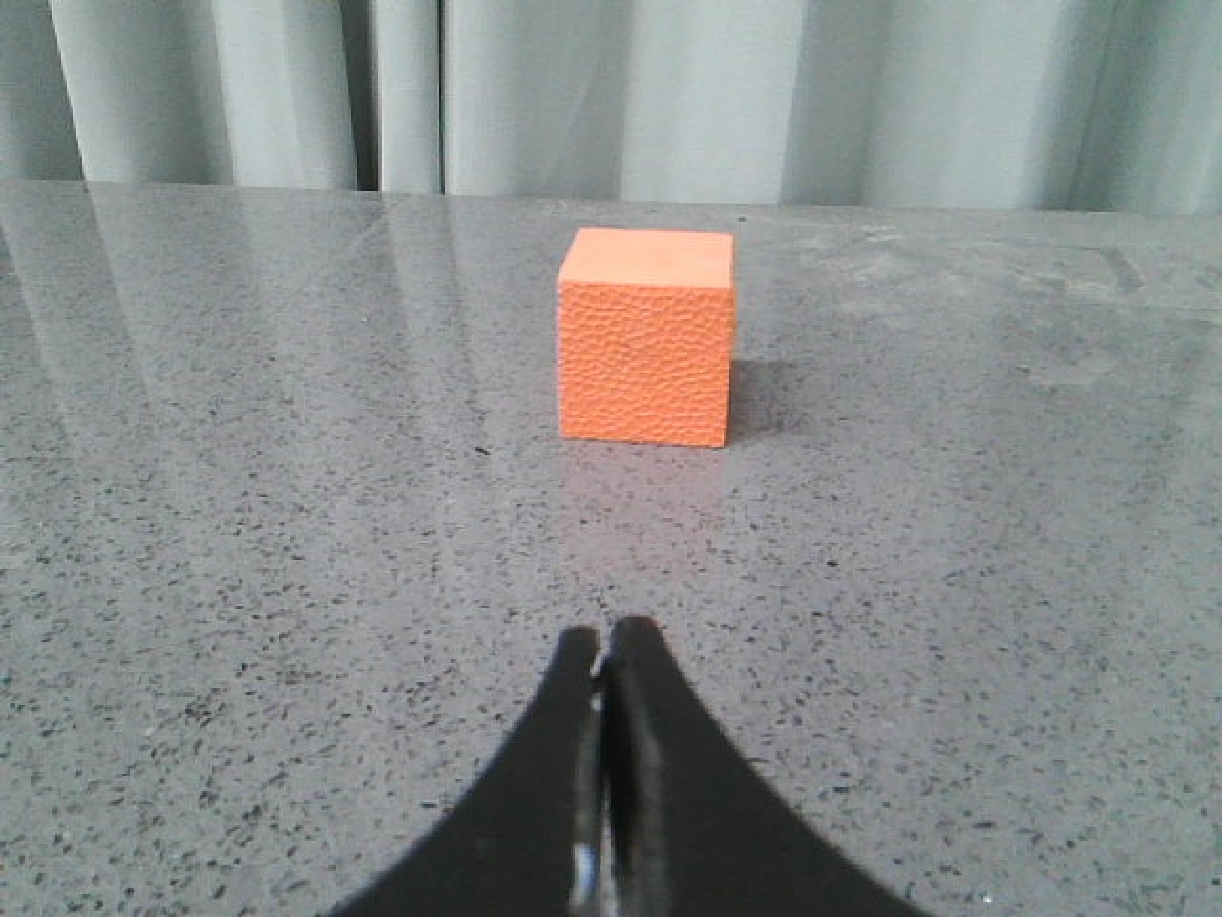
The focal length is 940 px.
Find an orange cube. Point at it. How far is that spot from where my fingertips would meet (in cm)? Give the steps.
Where the fingertips would meet: pixel (628, 694), depth ~ 11.7 cm
Orange cube: pixel (646, 297), depth ~ 30.8 cm
Forward = object depth - fingertip depth = 30.8 - 11.7 = 19.1 cm
Right of the fingertips ~ 1.1 cm
Down from the fingertips ~ -7.8 cm
Distance = sqrt(forward**2 + right**2 + down**2) = sqrt(19.1**2 + 1.1**2 + (-7.8)**2) = 20.7 cm
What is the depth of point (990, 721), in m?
0.22
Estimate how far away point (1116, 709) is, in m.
0.22
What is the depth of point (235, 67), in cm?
63.2
